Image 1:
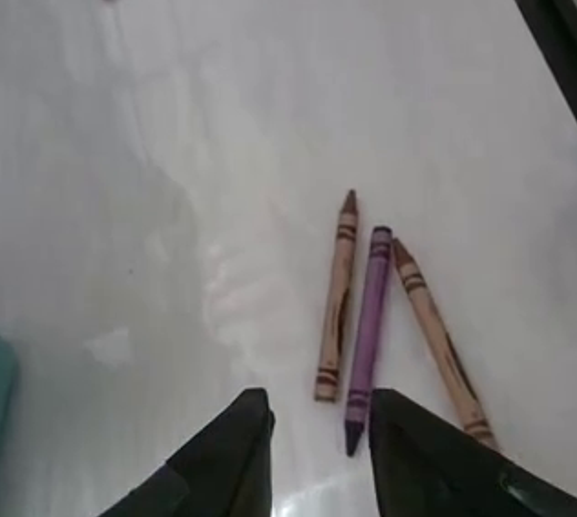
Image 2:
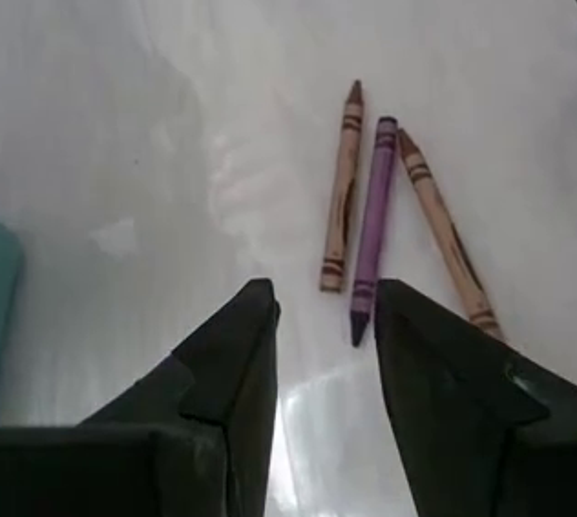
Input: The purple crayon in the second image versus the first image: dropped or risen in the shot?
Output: Risen
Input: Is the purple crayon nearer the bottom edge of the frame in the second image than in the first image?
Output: No
